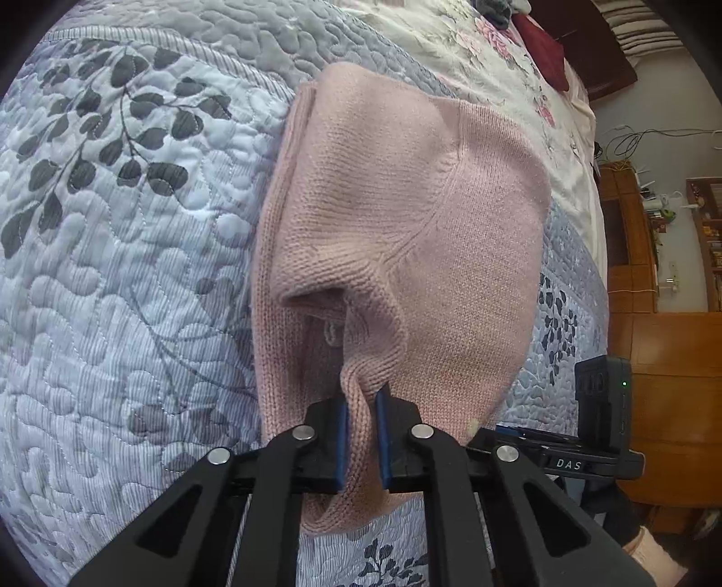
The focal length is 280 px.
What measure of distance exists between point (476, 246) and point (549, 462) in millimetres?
160

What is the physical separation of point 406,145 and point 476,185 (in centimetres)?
5.6

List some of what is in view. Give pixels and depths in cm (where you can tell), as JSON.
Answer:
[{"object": "bed stand wooden cabinets", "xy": [641, 253]}, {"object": "pale blue quilt", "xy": [112, 271]}, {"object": "pink knitted garment", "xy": [405, 216], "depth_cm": 13.8}, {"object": "dark red cloth", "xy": [544, 48]}, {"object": "cream floral bedspread", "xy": [509, 90], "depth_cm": 36.8}]

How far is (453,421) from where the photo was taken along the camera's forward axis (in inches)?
5.54

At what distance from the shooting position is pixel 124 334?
0.099m

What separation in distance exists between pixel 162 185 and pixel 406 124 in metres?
0.147

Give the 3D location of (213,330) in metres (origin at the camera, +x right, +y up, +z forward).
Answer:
(-0.076, -0.012, 0.129)

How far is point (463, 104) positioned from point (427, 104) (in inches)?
1.24

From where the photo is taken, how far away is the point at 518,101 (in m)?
0.382

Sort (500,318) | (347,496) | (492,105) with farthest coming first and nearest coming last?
(492,105), (500,318), (347,496)

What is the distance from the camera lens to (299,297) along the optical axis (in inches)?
4.37

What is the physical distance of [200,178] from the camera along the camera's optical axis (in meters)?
0.124

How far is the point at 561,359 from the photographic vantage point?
1.256ft

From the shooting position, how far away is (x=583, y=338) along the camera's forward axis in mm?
439

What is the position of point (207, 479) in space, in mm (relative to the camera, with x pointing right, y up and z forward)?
(-40, -45, 54)

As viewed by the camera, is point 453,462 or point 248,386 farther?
point 248,386

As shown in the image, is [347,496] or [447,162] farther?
[447,162]

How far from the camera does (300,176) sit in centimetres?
11.5
